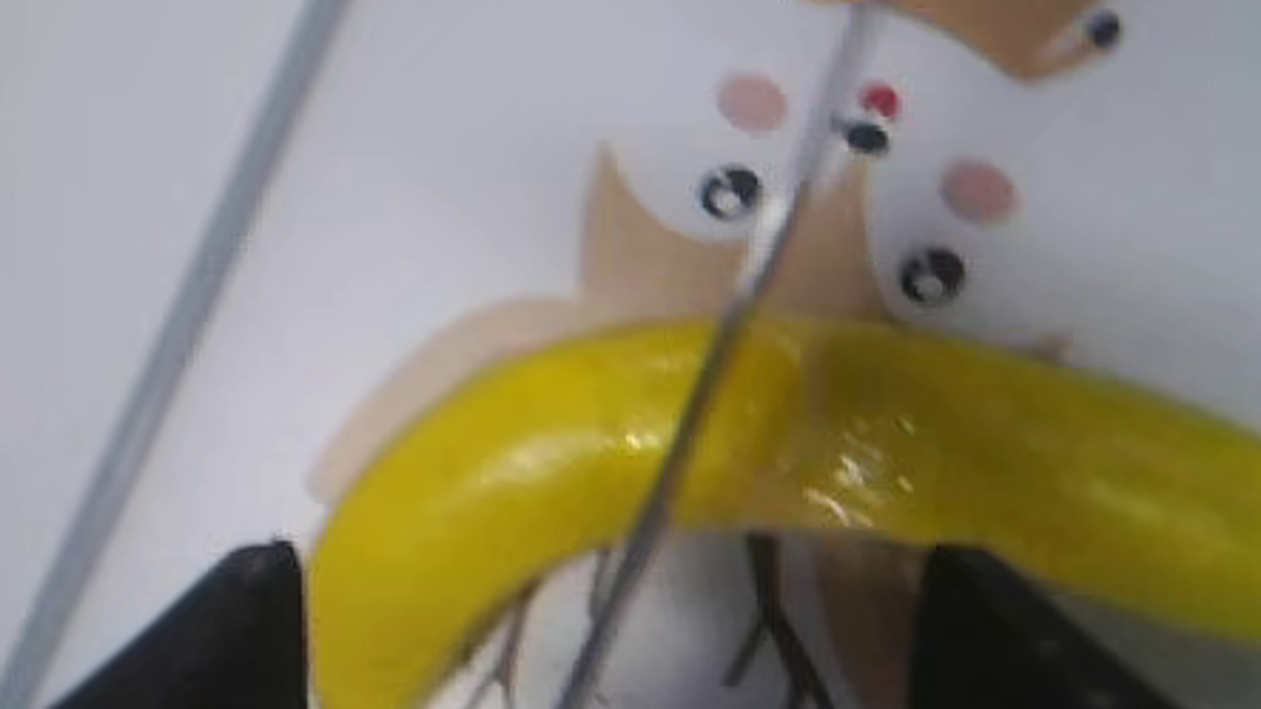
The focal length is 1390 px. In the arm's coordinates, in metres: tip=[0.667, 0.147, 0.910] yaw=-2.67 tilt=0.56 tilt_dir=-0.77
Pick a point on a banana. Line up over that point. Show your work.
Banana: pixel (917, 437)
Where the gripper would land: (742, 594)
Gap right in the image ~ 0.030 m
Gap up in the image ~ 0.026 m
Image right, in the arm's axes = (cos(yaw), sin(yaw)) = (cos(-2.67), sin(-2.67)) = (-0.891, -0.454)
Image up, in the arm's axes = (-sin(yaw), cos(yaw)) = (0.454, -0.891)
Move = gap right * image right + gap up * image up = 0.030 * (-0.891, -0.454) + 0.026 * (0.454, -0.891) = (-0.015, -0.037) m
Goal = tip + move = (0.667, 0.147) + (-0.015, -0.037) = (0.652, 0.110) m
Distance to move = sqrt((-0.015)**2 + (-0.037)**2) = 0.040 m
Lined up before the move (within 0.02 m)? 0.040 >= 0.02, so no
